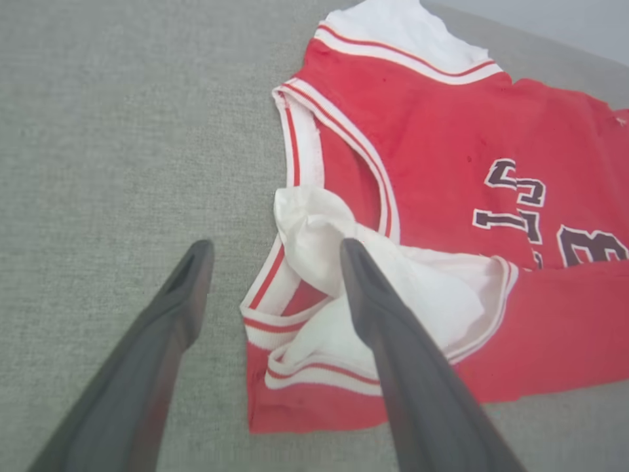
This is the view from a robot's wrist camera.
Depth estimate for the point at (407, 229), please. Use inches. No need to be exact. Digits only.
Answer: 8
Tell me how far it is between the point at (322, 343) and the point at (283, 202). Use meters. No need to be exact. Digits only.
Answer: 0.08
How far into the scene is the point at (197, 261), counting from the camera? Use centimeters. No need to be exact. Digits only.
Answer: 9
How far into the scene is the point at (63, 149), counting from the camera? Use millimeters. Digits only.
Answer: 163
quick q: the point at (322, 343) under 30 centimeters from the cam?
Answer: yep
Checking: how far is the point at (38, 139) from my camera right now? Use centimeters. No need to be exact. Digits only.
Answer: 16
